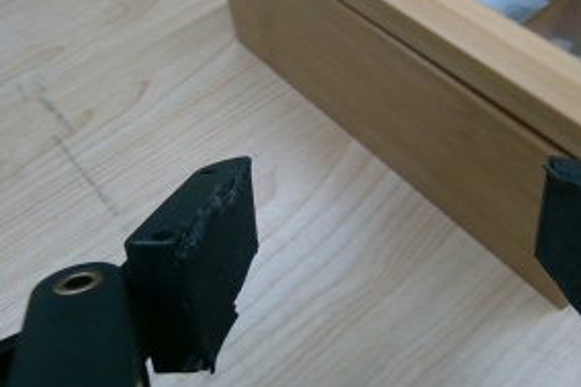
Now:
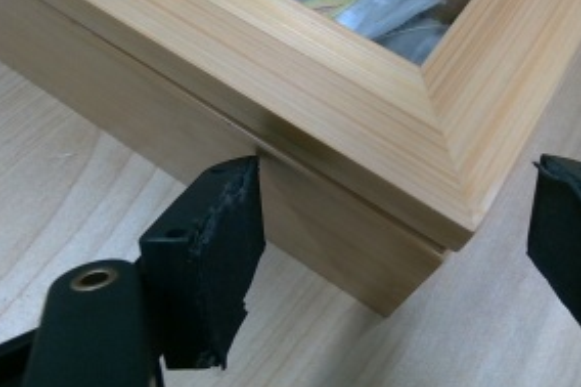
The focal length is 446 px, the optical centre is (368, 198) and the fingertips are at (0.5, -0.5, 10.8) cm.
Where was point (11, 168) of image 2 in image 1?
[290, 153]
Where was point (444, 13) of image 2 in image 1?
out of view
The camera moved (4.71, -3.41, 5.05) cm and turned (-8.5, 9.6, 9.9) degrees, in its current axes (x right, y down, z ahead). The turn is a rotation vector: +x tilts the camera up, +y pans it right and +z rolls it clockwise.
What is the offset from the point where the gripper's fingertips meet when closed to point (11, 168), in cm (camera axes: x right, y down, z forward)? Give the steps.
Same point in image 1: (290, 153)
Lens distortion: small
Corrected for the turn = (290, 153) rotated by (8.5, -9.6, -9.9) degrees = (194, 103)
Parallax in x = 194 − 11 = 183 px
Pixels from centre = 194 − 368 = -174 px
Depth = (focal length × move right − pixels from centre × move ahead) ÷ parallax = (446 × 4.71 − (-174) × 5.05) ÷ 183 = (2100.66 − (-878.7)) ÷ 183 = 2979.36 ÷ 183 = 16.3 cm
Right of the camera ≈ -13.2 cm
Down from the camera ≈ -1.1 cm
Offset = (right, down, depth) − fingertips = (-13.2, -1.1, 16.3) − (0.5, -0.5, 10.8) = (-13.7, -0.6, 5.5) cm
Between the fingers? no
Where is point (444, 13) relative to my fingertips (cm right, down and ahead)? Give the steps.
Same point in image 1: out of view, so can't triangulate
Depth by eye ≈ 12.7 cm
Right of the camera = (x − centre x) × depth ÷ focal length = (444 − 368) × 12.7 ÷ 446 = 2.2 cm
Down from the camera = (y − centre y) × depth ÷ focal length = (13 − 198) × 12.7 ÷ 446 = -5.3 cm
Offset = (right, down, depth) − fingertips = (2.2, -5.3, 12.7) − (0.5, -0.5, 10.8) = (1.7, -4.8, 1.9) cm
Between the fingers? no
